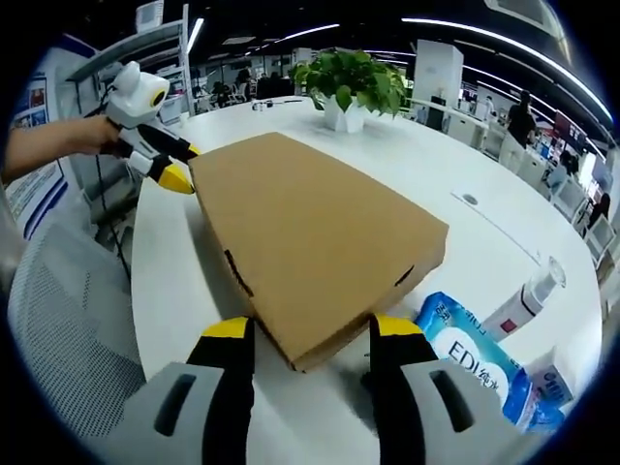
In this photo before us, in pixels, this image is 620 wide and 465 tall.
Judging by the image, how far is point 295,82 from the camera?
54.1 centimetres

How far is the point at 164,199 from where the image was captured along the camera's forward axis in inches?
13.55

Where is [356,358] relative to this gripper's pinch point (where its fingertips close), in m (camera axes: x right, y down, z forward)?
(0.029, 0.060, 0.024)

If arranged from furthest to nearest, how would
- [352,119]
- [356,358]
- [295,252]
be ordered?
[352,119] → [356,358] → [295,252]

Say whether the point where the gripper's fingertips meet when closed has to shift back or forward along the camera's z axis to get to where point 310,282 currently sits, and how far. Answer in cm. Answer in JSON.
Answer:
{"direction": "back", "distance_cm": 2.1}

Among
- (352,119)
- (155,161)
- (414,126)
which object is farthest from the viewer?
(414,126)

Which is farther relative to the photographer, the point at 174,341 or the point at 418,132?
the point at 418,132

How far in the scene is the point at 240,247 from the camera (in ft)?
0.408

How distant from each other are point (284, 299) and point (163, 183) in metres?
0.206

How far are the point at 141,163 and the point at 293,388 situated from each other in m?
0.275

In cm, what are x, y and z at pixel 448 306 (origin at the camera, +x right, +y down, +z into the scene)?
(12.4, 7.0, 14.5)

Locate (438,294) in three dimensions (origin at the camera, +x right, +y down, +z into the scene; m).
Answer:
(0.117, 0.061, 0.154)

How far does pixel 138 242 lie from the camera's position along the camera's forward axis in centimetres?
25.2

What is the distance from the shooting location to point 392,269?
0.111m

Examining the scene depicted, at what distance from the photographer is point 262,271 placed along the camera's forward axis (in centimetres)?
11.1

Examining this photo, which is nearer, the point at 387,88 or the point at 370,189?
the point at 370,189

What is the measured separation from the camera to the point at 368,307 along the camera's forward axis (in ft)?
0.316

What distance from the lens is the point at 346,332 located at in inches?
3.79

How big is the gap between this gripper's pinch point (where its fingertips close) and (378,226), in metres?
0.068

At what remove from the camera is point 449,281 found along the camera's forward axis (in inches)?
8.03

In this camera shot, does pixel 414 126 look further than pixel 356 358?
Yes

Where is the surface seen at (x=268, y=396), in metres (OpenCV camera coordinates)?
(-0.035, 0.140, 0.125)

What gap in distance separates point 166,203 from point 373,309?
0.405 metres

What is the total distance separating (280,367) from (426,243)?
0.154 meters

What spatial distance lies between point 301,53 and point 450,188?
6.513 m

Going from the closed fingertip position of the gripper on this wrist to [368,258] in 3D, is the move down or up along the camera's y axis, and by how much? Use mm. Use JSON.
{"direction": "up", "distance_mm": 38}

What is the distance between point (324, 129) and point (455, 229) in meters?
0.528
